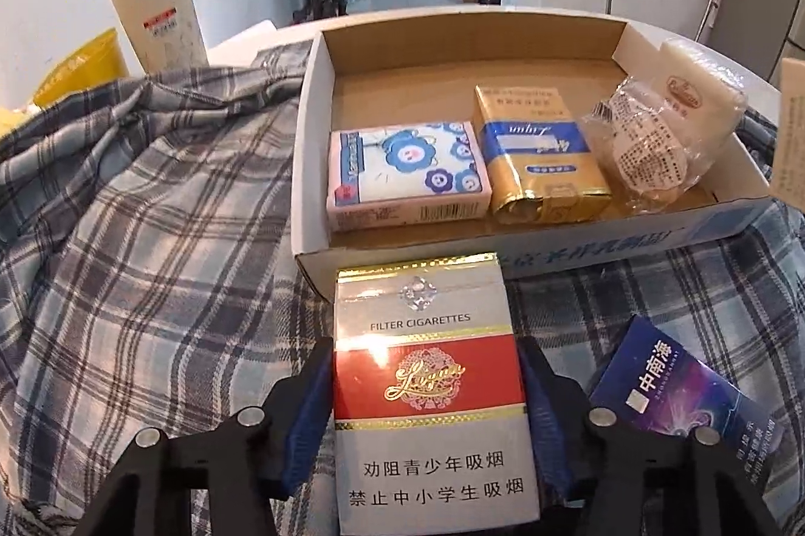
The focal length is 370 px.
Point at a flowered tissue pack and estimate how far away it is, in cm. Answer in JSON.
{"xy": [404, 175], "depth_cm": 15.9}
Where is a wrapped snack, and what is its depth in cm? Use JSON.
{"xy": [638, 147], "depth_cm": 15.0}
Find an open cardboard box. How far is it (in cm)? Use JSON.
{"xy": [311, 129], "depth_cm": 16.3}
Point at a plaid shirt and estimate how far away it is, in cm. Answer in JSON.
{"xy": [122, 233], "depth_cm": 16.5}
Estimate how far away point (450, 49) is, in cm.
24.0
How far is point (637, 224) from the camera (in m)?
0.13
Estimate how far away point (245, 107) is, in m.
0.23
